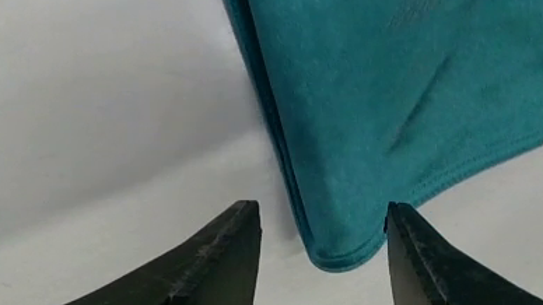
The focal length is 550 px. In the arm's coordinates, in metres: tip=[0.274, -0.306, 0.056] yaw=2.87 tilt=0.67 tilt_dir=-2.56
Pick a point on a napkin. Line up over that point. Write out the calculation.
Napkin: pixel (480, 18)
Spot straight below the gripper: (265, 153)
Gap right in the picture ≈ 0.087 m
Gap up in the picture ≈ 0.039 m
Picture right, in the arm's axes = (cos(yaw), sin(yaw)) = (cos(2.87), sin(2.87)) = (-0.963, 0.268)
Picture up, in the arm's axes = (-sin(yaw), cos(yaw)) = (-0.268, -0.963)
Move = gap right × picture right + gap up × picture up = 0.087 × (-0.963, 0.268) + 0.039 × (-0.268, -0.963) = (-0.094, -0.014) m
New position = tip + move = (0.274, -0.306) + (-0.094, -0.014) = (0.180, -0.320) m
Distance to move = √((-0.094)² + (-0.014)²) = 0.095 m
Lined up before the move (within 0.02 m)? 0.095 ≥ 0.02, so no
